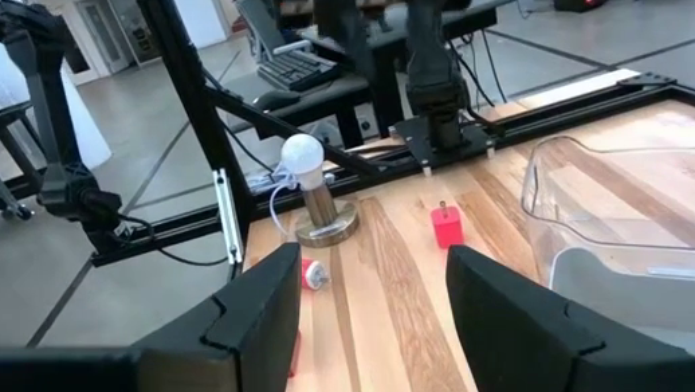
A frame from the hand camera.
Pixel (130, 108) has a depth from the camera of 203.8 inches.
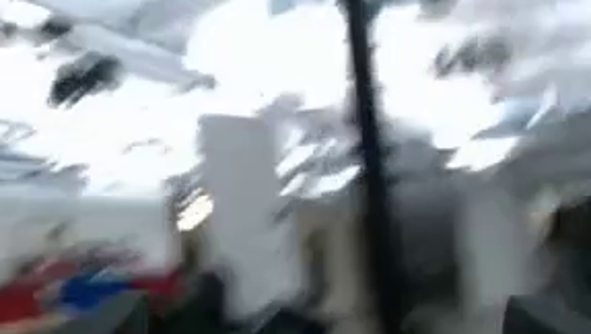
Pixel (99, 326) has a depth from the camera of 3.4 inches.
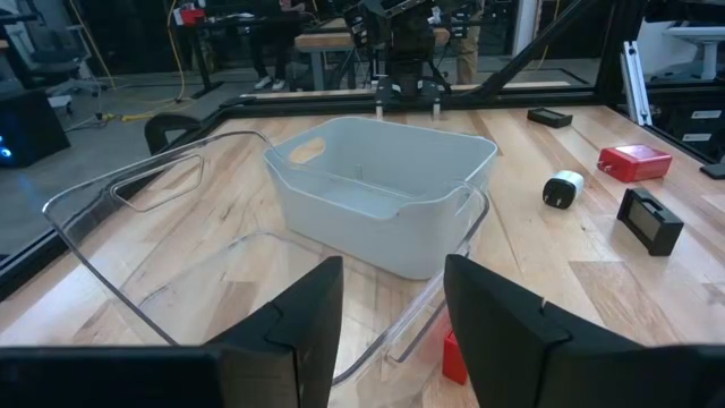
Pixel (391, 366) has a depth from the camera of 9.5 inches.
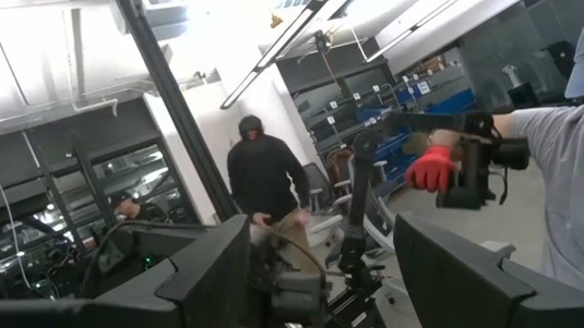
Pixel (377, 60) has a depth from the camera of 209.4 inches.
